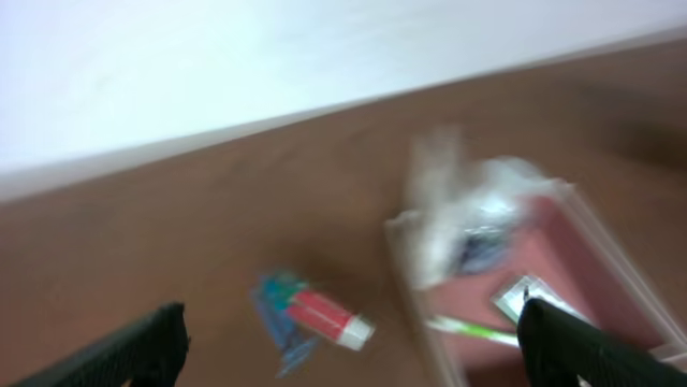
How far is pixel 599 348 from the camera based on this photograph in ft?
0.216

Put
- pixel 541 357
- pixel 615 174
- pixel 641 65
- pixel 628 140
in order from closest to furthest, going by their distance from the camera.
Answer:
1. pixel 541 357
2. pixel 615 174
3. pixel 628 140
4. pixel 641 65

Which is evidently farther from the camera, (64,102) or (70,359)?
(64,102)

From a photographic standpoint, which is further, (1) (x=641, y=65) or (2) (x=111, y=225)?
(1) (x=641, y=65)

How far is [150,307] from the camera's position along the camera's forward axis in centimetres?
43.3

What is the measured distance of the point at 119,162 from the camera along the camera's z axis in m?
0.602

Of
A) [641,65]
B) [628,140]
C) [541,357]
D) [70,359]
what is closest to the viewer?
[70,359]

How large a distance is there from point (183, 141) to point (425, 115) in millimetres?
432

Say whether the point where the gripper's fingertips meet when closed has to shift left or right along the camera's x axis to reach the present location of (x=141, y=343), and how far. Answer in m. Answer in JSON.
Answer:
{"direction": "left", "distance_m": 0.044}

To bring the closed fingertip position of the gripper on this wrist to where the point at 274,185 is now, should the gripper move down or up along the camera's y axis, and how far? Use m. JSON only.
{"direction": "up", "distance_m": 0.047}

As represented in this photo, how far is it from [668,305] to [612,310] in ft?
0.298

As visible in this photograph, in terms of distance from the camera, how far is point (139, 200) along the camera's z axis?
546 millimetres

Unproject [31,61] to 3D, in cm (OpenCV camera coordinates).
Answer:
(-43.0, -18.0, 47.1)

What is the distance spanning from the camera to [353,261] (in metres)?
0.449

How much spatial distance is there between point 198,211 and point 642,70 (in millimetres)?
813

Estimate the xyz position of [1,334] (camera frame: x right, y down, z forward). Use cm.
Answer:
(-42.7, 17.4, 42.9)

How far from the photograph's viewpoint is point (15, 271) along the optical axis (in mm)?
484

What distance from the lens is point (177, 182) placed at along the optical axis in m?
0.561

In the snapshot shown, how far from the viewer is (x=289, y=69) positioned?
563mm

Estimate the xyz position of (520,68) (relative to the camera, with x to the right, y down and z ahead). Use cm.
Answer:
(33.3, -24.2, 66.5)

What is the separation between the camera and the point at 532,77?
0.646 m

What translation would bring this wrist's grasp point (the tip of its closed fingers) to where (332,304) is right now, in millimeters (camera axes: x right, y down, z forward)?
(-16, 96, 315)

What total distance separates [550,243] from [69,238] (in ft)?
2.203

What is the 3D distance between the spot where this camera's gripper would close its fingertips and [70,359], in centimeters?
5.9

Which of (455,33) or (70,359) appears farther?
(455,33)

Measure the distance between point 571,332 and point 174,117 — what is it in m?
0.635

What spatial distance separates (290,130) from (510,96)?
397mm
